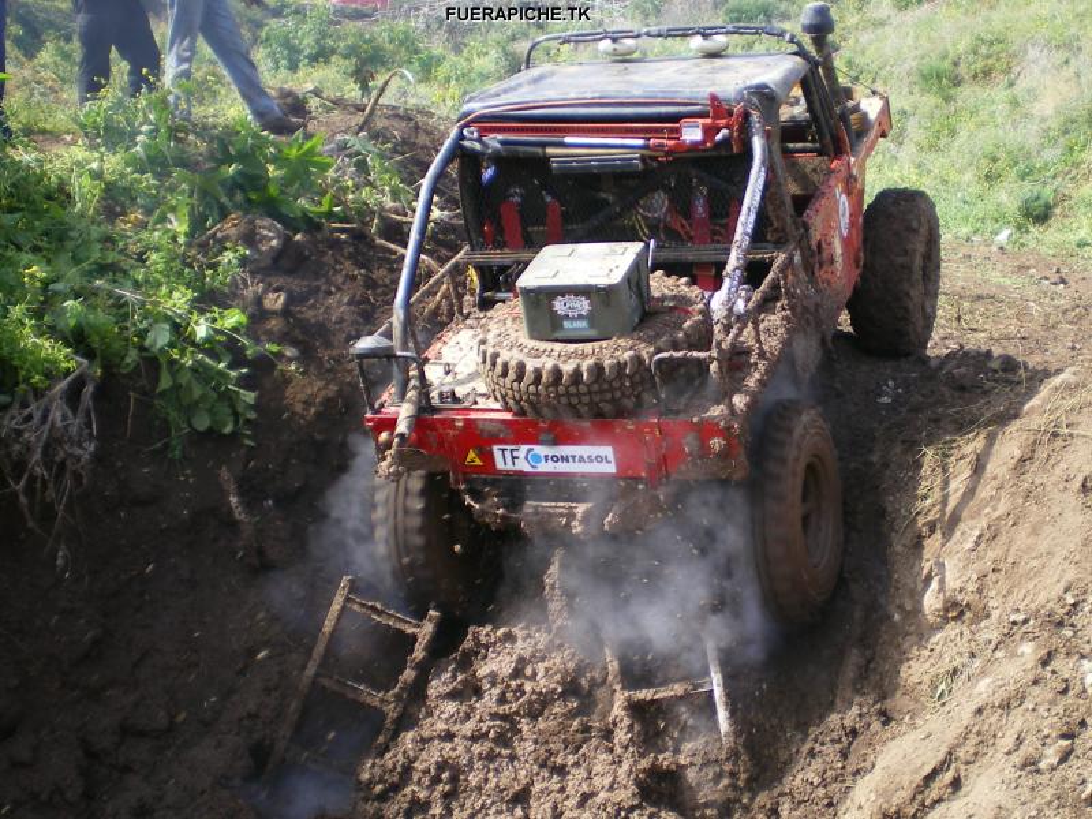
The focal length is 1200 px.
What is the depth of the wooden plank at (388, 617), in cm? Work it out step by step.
Endpoints: (347, 597), (418, 631)
Actual size: about 33.0 cm
Size in pixels = sqrt((418 - 347)^2 + (631 - 597)^2) = 79 px
Depth = focal length * actual size / size in pixels = 1200 * 33.0 / 79 = 501.3 cm
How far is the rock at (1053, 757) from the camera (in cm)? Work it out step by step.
Endpoints: (1038, 767), (1073, 742)
Actual size: about 12.9 cm
Size in pixels = sqrt((1073 - 1038)^2 + (767 - 742)^2) = 43 px
Depth = focal length * actual size / size in pixels = 1200 * 12.9 / 43 = 360.0 cm
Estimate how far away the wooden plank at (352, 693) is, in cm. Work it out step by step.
Endpoints: (317, 679), (388, 705)
Actual size: about 30.2 cm
Size in pixels = sqrt((388 - 317)^2 + (705 - 679)^2) = 76 px
Depth = focal length * actual size / size in pixels = 1200 * 30.2 / 76 = 476.8 cm
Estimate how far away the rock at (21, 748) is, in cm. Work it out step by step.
Endpoints: (2, 747), (37, 747)
Actual size: about 13.1 cm
Size in pixels = 37 - 2 = 35 px
Depth = focal length * actual size / size in pixels = 1200 * 13.1 / 35 = 449.1 cm
